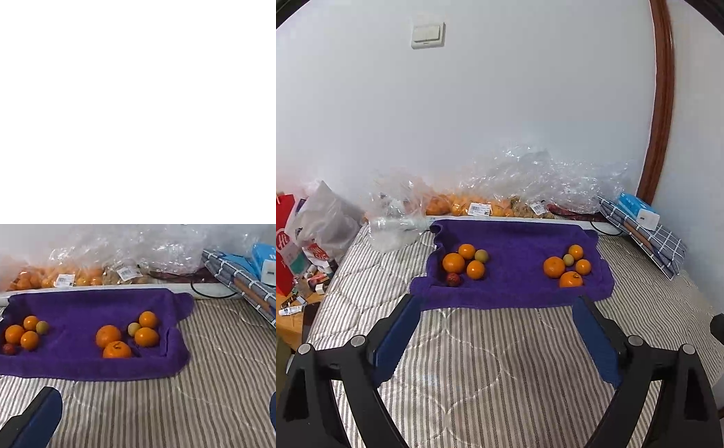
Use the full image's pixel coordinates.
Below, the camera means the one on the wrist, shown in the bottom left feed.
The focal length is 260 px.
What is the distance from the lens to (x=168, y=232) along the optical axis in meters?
0.58

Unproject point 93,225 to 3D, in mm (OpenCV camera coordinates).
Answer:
(-121, -281, 609)

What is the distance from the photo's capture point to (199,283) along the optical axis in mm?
537

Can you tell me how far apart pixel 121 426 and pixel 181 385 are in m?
0.10

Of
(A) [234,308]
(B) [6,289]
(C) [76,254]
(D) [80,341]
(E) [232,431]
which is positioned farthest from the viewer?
(C) [76,254]

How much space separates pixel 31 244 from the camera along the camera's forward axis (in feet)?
2.11

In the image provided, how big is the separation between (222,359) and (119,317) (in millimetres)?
212

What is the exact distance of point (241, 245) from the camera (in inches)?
23.41

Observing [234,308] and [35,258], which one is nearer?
[234,308]

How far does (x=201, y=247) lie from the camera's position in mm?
550

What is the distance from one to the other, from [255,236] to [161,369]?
1.559 ft

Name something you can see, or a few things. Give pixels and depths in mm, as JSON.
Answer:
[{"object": "blue-and-white box", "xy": [275, 266], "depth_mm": 464}]

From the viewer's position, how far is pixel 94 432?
1.014 feet

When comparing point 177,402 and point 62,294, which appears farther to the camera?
point 62,294

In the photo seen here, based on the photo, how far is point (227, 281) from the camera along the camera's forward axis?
492mm

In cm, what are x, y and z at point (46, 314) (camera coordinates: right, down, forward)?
(-19.7, -4.2, 52.2)

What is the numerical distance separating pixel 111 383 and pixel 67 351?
0.11 metres

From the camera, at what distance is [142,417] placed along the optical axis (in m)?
0.32
